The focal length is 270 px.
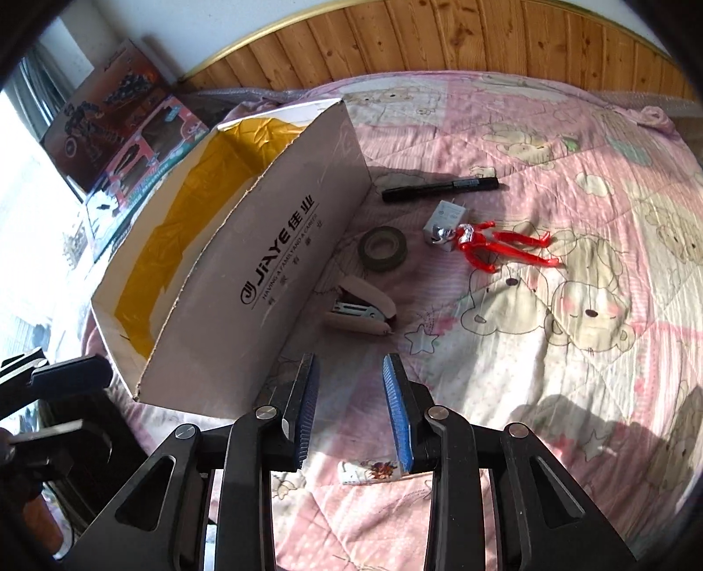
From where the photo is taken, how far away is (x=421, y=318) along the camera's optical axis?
218mm

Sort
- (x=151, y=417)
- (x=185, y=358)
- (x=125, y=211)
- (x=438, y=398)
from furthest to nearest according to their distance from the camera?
(x=125, y=211) > (x=151, y=417) > (x=438, y=398) > (x=185, y=358)

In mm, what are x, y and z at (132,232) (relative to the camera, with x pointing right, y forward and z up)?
(-276, 260, 75)

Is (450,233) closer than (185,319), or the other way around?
(185,319)

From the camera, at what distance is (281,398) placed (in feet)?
0.294

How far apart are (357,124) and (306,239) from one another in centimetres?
29.9

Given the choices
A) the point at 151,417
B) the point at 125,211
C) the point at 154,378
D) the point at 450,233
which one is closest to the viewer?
the point at 154,378

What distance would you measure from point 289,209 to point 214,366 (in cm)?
13.4

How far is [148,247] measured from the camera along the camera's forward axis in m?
0.288

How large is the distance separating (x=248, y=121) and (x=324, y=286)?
0.791 feet

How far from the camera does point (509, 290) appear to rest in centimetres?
20.2

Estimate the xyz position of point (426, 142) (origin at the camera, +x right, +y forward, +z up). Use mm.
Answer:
(109, 326, 206)

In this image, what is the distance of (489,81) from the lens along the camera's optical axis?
37.3cm

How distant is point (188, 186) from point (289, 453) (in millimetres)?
380

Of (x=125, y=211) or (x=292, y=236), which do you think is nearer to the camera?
(x=292, y=236)

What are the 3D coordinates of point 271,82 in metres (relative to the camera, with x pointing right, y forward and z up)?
(-0.207, 0.552, 0.565)

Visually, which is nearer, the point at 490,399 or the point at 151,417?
the point at 490,399

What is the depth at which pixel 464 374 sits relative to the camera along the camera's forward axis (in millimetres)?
186

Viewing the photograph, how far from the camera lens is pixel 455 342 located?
0.651 feet

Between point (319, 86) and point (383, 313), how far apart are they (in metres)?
0.638

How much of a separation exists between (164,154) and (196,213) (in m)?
0.401

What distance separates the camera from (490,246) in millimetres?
208

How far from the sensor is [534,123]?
29.0 cm
